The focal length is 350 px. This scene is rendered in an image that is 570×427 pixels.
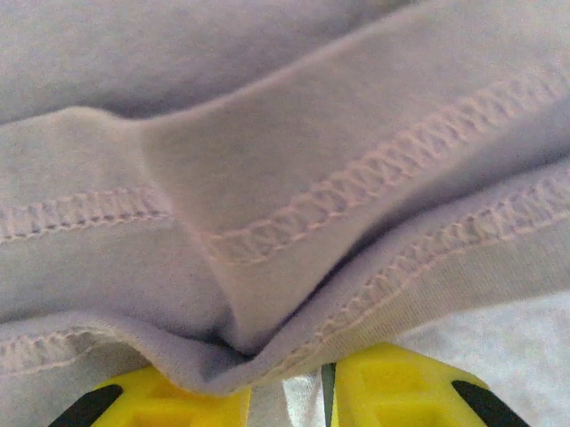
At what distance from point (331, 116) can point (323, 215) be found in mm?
22

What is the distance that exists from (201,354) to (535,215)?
0.260 feet

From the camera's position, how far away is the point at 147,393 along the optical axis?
6.3 cm

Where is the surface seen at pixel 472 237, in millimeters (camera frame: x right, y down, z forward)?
(43, 5, 78)

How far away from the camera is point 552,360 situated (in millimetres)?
99

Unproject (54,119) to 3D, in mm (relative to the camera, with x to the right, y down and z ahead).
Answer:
(-51, -21, 78)

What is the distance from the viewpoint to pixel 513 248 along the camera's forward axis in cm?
7.7

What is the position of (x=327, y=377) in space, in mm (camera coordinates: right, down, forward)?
(11, 37, 79)

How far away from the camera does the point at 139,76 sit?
8.0cm

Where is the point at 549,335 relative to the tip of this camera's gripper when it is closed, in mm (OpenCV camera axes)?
(76, 0, 5)

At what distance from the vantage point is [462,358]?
9.8 cm

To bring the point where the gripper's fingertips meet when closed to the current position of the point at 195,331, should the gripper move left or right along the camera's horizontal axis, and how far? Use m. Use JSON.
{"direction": "left", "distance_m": 0.022}

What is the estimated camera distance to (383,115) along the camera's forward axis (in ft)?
0.25

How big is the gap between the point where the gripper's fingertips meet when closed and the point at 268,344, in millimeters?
17

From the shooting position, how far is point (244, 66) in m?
0.08

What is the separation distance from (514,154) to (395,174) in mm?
29

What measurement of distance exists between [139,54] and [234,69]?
0.072 ft

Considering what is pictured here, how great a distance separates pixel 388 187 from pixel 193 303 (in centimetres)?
5.2

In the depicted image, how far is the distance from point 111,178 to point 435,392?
0.08 metres

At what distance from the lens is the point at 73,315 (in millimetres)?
80

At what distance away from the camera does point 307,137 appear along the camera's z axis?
75 millimetres
